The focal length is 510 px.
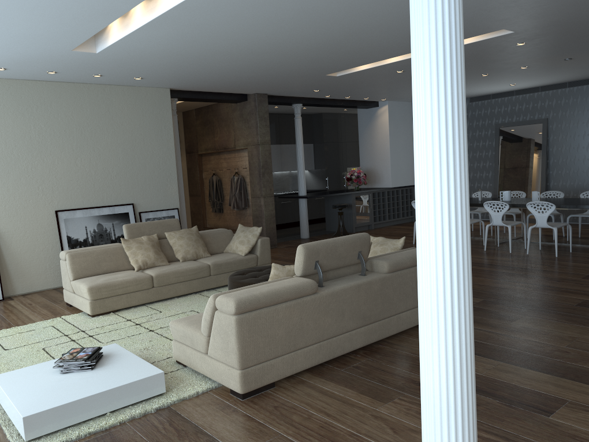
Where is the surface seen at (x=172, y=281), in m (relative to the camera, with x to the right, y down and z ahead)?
(-1.50, 0.75, 6.30)

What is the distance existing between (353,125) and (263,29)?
9587 mm

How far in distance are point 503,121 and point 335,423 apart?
10.6 metres

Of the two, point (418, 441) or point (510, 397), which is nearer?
point (418, 441)

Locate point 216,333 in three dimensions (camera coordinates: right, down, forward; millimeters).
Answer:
(-549, 790, 3594)

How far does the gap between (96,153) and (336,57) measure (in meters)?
3.88

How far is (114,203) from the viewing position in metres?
8.04

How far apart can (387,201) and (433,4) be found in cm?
1099

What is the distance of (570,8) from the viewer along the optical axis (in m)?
5.28

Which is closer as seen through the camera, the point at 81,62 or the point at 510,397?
the point at 510,397

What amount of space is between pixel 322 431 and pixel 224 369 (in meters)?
0.88

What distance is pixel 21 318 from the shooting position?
5.94 metres

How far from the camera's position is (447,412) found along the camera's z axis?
1.65 metres

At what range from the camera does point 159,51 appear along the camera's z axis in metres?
6.03

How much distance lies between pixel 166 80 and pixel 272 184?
9.90 feet

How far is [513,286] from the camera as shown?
237 inches

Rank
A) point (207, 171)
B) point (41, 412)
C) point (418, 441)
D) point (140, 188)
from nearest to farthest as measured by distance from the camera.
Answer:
point (418, 441) < point (41, 412) < point (140, 188) < point (207, 171)

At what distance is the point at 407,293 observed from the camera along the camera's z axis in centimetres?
455

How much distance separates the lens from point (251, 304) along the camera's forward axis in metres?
3.45

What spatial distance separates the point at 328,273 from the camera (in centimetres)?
428

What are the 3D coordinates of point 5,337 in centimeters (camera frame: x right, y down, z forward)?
(-291, 118, 516)

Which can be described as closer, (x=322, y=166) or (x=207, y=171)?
(x=207, y=171)

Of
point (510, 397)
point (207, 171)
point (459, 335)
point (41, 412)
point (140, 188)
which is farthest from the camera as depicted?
point (207, 171)
